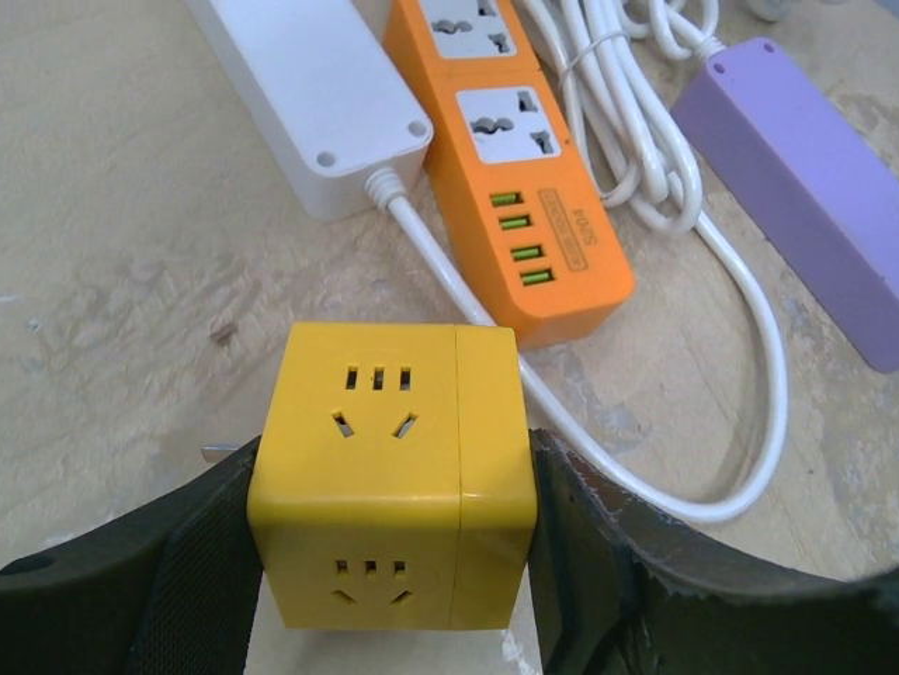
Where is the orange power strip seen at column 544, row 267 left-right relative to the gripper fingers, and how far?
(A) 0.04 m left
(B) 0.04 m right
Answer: B
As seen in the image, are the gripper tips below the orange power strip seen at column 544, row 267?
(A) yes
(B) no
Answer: A
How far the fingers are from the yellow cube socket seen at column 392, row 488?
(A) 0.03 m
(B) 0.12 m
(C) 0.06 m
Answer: A
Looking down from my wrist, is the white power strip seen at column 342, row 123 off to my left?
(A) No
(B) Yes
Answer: B
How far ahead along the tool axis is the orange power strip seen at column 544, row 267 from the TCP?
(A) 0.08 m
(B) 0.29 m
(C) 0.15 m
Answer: A
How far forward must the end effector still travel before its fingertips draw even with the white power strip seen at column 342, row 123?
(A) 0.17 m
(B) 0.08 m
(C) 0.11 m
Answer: C
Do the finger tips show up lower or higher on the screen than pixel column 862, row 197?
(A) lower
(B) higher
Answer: A
